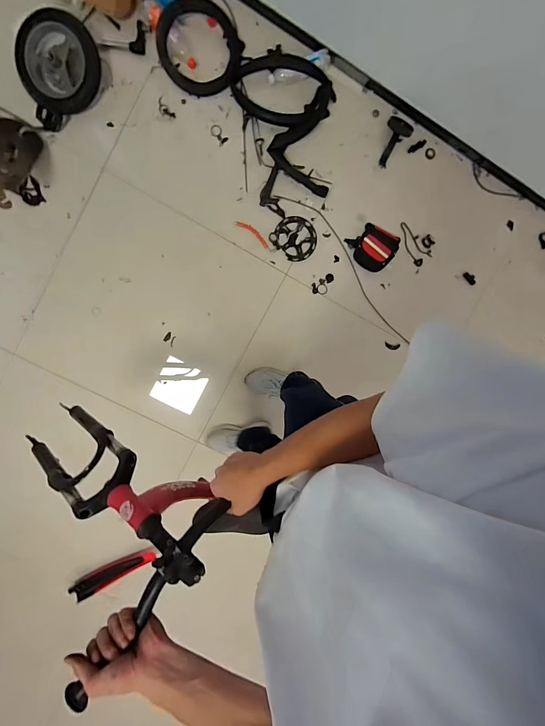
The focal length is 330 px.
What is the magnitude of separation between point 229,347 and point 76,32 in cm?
119.4

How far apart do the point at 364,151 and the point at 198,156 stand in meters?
0.657

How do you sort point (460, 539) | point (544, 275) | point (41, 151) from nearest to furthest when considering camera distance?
point (460, 539) < point (41, 151) < point (544, 275)

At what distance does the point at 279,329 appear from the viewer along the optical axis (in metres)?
1.375

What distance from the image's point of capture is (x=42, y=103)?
1.187 m

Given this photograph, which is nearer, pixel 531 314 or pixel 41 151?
pixel 41 151

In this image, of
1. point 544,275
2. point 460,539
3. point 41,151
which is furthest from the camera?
point 544,275

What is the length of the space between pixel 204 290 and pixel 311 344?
484 mm

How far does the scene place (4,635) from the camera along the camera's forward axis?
4.872 ft

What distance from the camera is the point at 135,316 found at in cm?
132.5

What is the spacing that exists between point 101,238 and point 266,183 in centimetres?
67.6

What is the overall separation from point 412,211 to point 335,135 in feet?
1.413

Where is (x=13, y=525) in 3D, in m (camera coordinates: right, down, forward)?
(-1.134, 0.713, 1.456)

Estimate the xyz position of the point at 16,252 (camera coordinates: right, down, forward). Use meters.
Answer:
(-0.983, -0.426, 1.278)

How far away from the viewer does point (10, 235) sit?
4.129 feet

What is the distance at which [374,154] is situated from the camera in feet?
4.373

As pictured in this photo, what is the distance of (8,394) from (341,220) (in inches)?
60.07

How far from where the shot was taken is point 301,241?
53.74 inches

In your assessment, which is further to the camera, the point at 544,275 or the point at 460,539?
the point at 544,275

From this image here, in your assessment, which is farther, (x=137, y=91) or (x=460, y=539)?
(x=137, y=91)

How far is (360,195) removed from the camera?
53.38 inches

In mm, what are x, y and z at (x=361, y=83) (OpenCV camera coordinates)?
(349, -1093, 1302)

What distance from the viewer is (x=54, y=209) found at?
126.1 cm
